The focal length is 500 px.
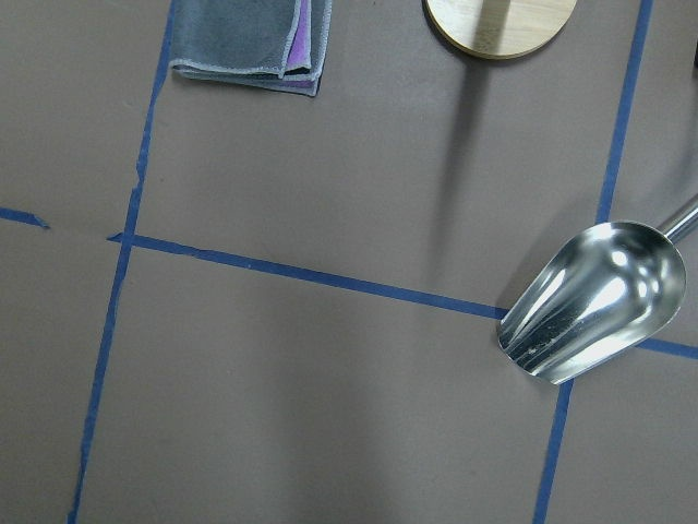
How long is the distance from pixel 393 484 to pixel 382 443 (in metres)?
0.036

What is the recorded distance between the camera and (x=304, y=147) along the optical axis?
441mm

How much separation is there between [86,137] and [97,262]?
114mm

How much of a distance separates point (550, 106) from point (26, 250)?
0.480m

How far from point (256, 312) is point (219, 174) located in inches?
4.99

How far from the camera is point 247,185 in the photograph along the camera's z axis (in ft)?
1.459

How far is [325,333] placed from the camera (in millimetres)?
440

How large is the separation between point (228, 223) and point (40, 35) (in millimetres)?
245

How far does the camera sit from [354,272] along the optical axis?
1.438ft

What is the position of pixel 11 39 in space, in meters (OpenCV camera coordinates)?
(-0.310, -0.202, 0.459)

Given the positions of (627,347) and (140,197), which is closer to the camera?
(627,347)

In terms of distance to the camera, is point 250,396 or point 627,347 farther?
point 250,396

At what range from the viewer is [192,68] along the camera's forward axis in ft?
1.418

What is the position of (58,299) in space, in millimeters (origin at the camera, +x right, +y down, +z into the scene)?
(-264, 35, 455)

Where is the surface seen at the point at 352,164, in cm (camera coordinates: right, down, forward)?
(0.2, -8.4, 43.9)

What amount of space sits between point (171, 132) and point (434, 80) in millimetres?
236

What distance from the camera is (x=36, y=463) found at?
0.455m

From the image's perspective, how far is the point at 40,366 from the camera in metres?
0.456

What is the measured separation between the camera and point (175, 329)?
0.448 metres

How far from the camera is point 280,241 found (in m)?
0.443

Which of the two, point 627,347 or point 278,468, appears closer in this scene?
point 627,347
